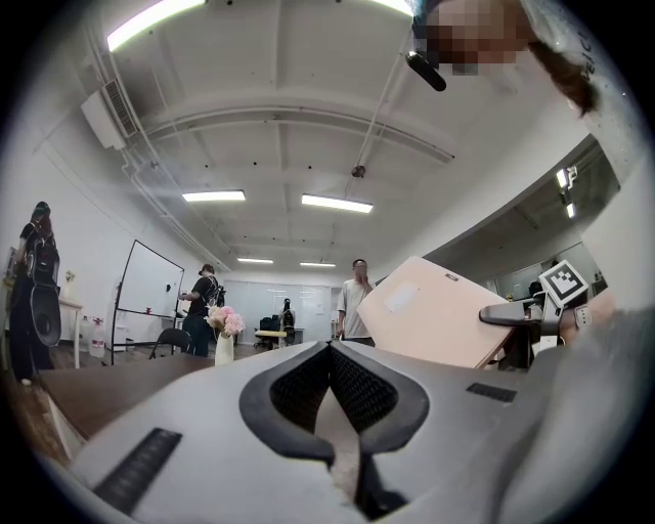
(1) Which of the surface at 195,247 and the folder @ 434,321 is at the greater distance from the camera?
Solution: The surface at 195,247, by depth.
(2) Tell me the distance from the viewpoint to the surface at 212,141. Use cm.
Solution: Close to 197.2 cm.
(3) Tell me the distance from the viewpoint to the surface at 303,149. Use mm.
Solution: It's 2413 mm away.
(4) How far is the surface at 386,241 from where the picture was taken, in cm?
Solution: 444.9 cm from the camera.
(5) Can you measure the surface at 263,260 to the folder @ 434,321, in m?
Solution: approx 5.406 m
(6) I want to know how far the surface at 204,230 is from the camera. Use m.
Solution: About 4.110 m.
